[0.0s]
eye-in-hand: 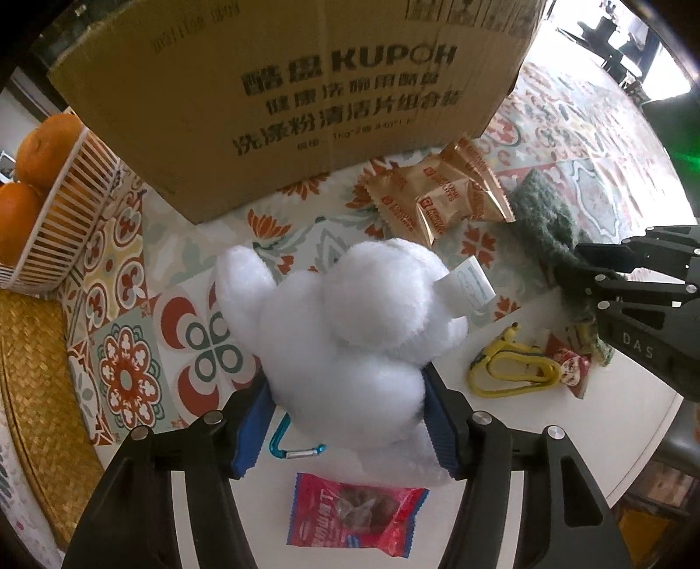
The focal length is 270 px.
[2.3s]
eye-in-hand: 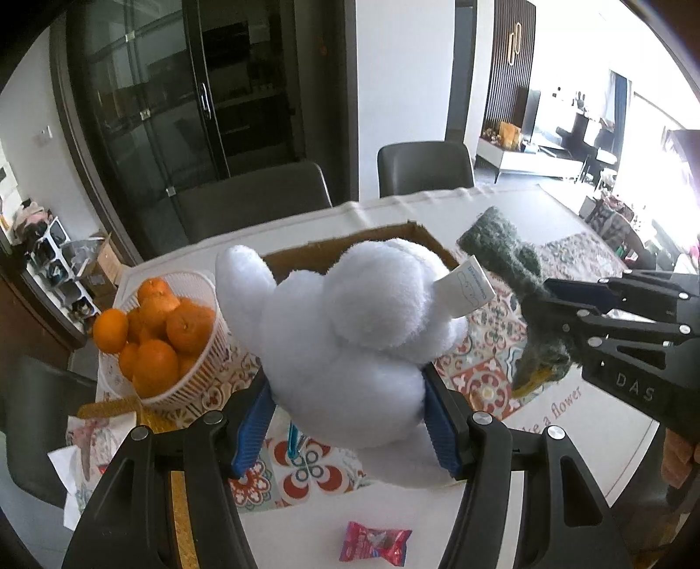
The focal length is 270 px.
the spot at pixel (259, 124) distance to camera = 98.7 inches.
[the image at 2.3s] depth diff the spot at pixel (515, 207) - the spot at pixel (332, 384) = 23.2 inches.
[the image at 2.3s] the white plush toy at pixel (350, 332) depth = 3.4 inches.
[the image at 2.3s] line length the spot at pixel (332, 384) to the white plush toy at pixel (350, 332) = 0.8 inches.
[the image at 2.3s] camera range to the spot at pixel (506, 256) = 5.5 inches.
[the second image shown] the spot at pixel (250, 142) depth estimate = 103.6 inches.
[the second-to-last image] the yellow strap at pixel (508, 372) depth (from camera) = 5.4 inches.
